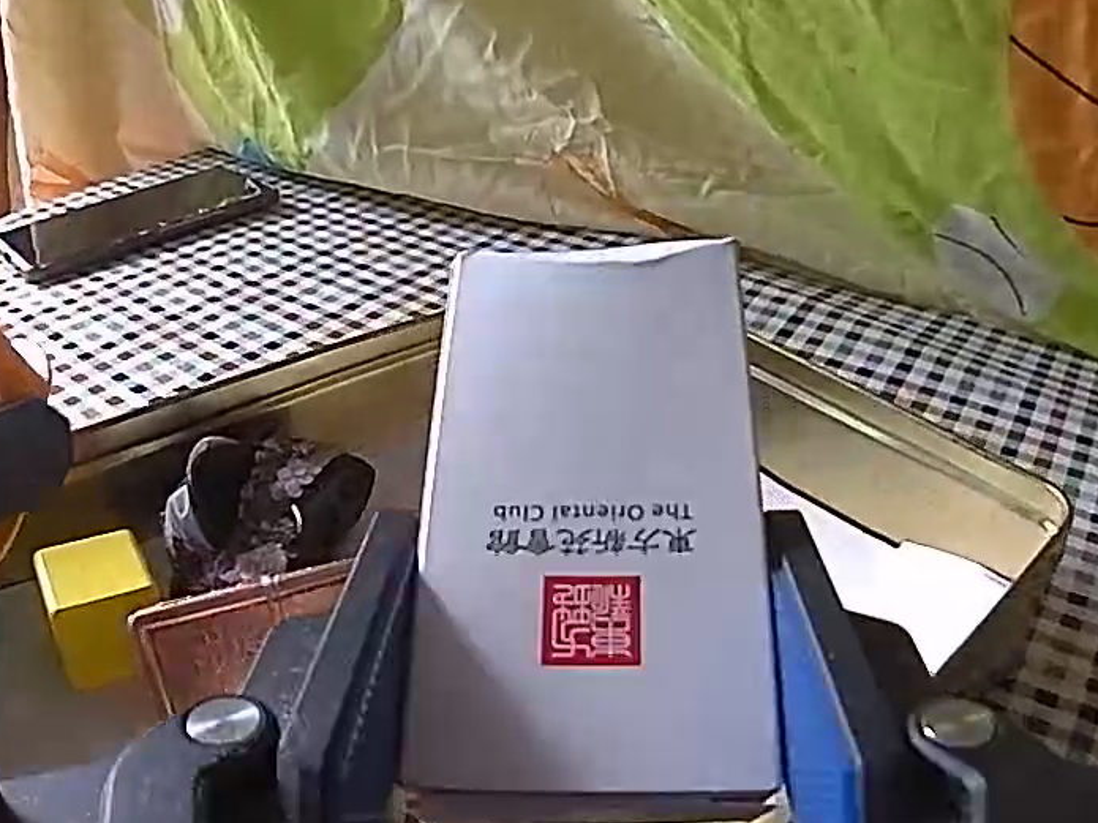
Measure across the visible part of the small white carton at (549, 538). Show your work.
Actual size ≈ 3.9 cm
Edges: (421, 545), (760, 527)
Apparent size = √((760 − 421)² + (545 − 527)²) = 339 px
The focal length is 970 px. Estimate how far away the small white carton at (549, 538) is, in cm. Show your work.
Distance = focal length × actual size ÷ apparent size = 970 × 3.9 ÷ 339 = 11.2 cm
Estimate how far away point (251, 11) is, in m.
0.53
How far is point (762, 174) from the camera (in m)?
0.46
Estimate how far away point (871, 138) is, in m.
0.41
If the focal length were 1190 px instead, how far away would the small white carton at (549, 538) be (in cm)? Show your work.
Distance = focal length × actual size ÷ apparent size = 1190 × 3.9 ÷ 339 = 13.7 cm
